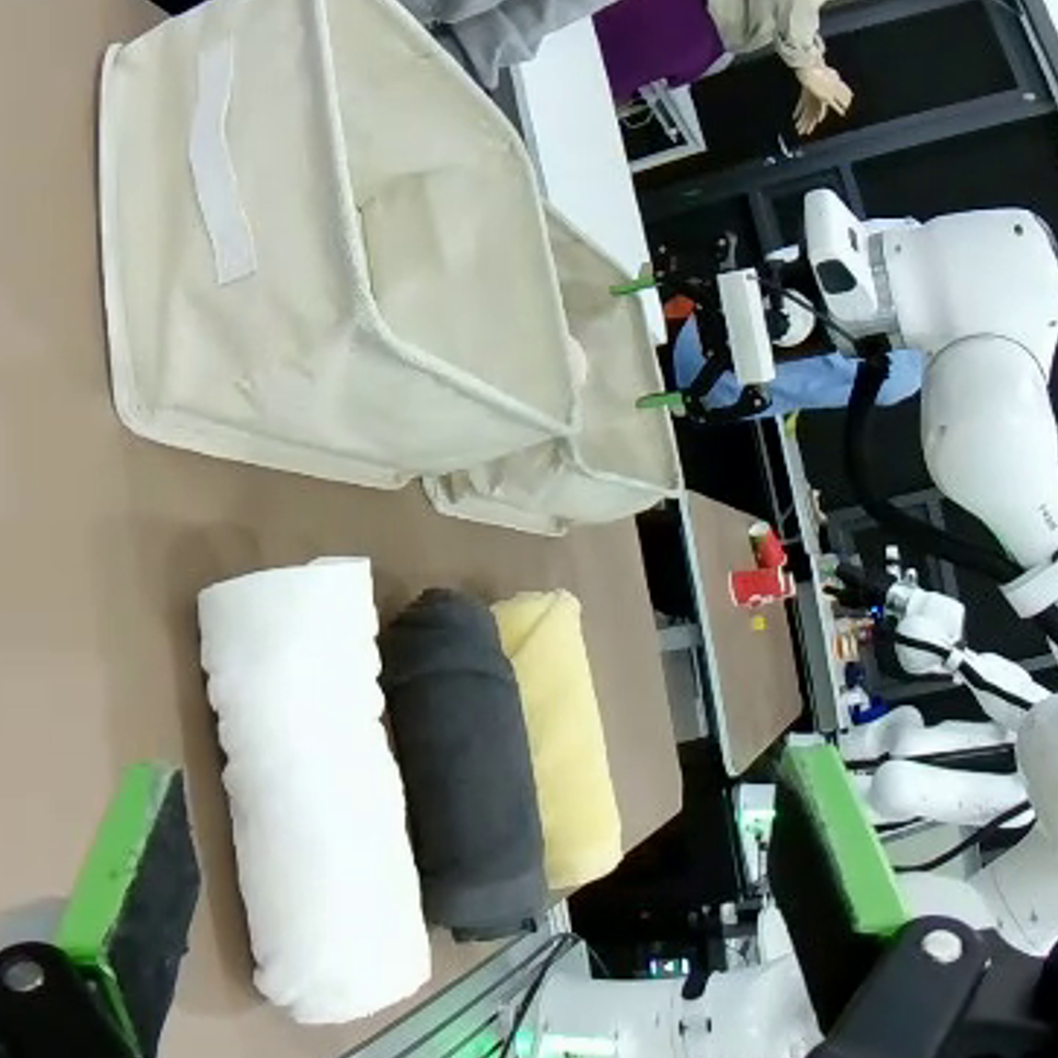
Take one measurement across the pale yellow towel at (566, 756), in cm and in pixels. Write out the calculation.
Actual span ≈ 21.0 cm
Edges: (534, 593), (591, 879)
Apparent span = √((591 − 534)² + (879 − 593)²) = 292 px
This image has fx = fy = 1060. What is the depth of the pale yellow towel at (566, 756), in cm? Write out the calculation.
Distance from the camera = focal length × actual span / apparent span = 1060 × 21.0 / 292 = 76.2 cm
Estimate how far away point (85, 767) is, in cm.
40.0
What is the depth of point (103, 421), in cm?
45.7
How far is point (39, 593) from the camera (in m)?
0.398
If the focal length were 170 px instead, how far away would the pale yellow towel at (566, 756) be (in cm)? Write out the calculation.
Distance from the camera = focal length × actual span / apparent span = 170 × 21.0 / 292 = 12.2 cm
